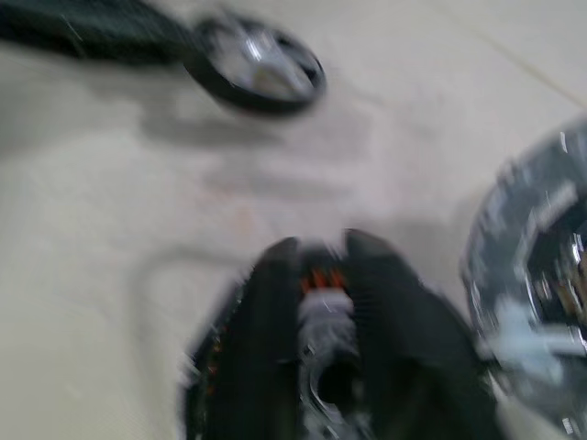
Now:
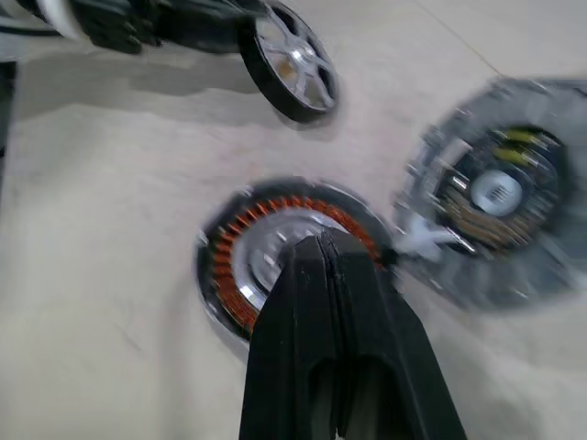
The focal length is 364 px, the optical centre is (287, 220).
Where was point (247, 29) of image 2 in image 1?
moved
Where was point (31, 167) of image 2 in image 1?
out of view
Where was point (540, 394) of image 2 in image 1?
out of view
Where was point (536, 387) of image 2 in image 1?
out of view
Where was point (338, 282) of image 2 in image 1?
on the gripper
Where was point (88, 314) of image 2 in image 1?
out of view
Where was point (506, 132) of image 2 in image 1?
out of view
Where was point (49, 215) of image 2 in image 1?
out of view
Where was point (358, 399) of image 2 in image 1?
on the gripper
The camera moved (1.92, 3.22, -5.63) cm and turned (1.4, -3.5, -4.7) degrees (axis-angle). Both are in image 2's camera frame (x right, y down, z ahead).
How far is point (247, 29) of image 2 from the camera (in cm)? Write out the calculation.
Same point in image 1: it moved, so can't triangulate
Estimated depth ≈ 21.3 cm
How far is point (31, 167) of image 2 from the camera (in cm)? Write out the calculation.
Same point in image 1: out of view, so can't triangulate
Estimated depth ≈ 20.6 cm
